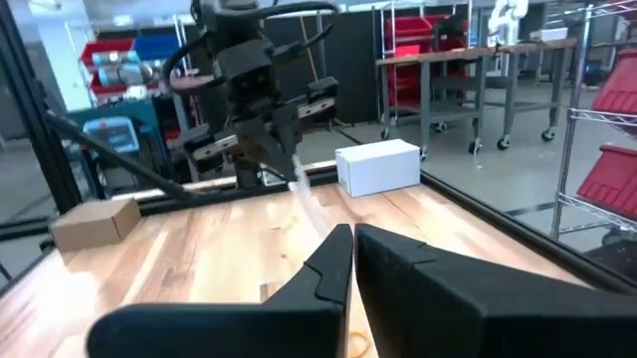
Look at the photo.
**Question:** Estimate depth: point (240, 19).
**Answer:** 32.6cm

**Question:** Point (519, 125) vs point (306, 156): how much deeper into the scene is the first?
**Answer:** 76.7cm

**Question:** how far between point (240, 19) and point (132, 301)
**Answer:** 36.8cm

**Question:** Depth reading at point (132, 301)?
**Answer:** 41.1cm

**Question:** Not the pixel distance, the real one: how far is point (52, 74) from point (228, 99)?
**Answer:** 369.6cm

